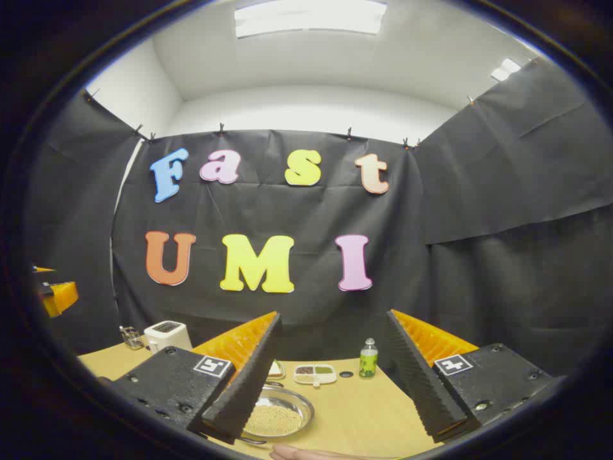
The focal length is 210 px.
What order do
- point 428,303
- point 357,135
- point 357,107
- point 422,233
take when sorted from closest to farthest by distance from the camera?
point 428,303, point 422,233, point 357,135, point 357,107

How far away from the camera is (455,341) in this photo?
0.075 m

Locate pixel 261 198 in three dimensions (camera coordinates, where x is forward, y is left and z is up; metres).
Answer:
(1.055, 0.240, 0.188)

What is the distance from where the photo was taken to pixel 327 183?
1.100 m

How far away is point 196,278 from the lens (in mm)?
889

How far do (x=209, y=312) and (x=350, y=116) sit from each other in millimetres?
2017

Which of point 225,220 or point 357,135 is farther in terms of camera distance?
point 357,135

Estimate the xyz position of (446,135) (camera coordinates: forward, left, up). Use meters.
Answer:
(0.812, -0.743, 0.599)

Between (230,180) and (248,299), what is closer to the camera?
(248,299)

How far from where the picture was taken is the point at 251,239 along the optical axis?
99.7cm

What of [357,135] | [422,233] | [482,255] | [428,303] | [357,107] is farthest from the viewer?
[357,107]

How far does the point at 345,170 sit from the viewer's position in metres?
1.120

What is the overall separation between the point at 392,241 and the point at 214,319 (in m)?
1.031

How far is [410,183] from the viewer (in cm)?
108.5

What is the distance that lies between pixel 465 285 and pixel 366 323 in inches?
21.01

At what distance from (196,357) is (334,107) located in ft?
6.905

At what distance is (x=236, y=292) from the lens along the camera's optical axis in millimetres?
920

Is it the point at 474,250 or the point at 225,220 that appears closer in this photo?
the point at 474,250

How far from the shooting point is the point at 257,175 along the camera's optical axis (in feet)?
3.598

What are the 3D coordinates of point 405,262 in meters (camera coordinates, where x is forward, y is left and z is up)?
(0.960, -0.508, -0.194)

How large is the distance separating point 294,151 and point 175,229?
0.828m

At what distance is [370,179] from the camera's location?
1.093 meters

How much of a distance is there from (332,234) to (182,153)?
3.404 ft
